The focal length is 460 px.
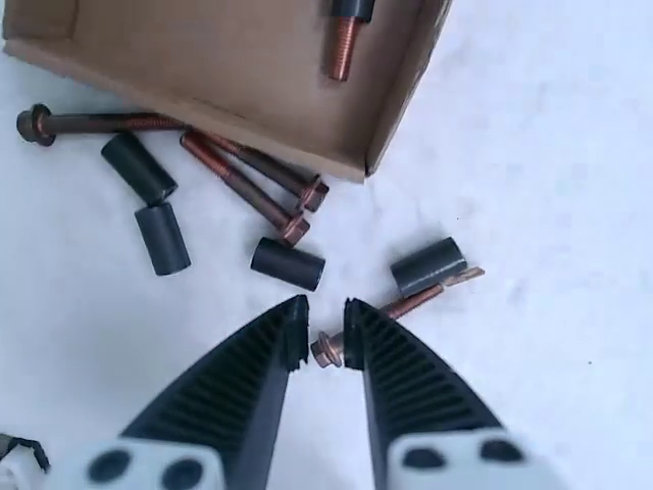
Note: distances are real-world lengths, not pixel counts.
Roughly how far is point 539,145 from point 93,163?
21.3cm

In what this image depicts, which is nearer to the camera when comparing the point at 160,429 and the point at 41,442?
the point at 160,429

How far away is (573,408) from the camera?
0.252 m

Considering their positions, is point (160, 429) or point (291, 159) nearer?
point (160, 429)

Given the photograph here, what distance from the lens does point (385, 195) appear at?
22.4 cm

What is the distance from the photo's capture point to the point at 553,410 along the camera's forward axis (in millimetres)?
252

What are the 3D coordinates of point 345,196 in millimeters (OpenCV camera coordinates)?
(4, -24, 225)

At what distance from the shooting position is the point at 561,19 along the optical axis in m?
0.203

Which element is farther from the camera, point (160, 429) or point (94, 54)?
point (94, 54)

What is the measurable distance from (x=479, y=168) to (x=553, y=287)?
7.3cm

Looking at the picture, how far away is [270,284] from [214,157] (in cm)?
6.9

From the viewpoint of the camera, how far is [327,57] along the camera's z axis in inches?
8.07

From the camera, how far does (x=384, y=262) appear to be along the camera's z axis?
0.232 metres

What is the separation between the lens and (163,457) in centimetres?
7.4

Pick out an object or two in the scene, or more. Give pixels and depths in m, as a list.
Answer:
- long dark bolt (103, 125): 0.212 m
- cardboard box (205, 71): 0.208 m

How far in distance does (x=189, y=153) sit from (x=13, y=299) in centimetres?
12.2

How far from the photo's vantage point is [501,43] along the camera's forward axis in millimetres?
207

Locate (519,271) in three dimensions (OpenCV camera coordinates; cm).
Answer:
(9.2, 1.3, 23.2)
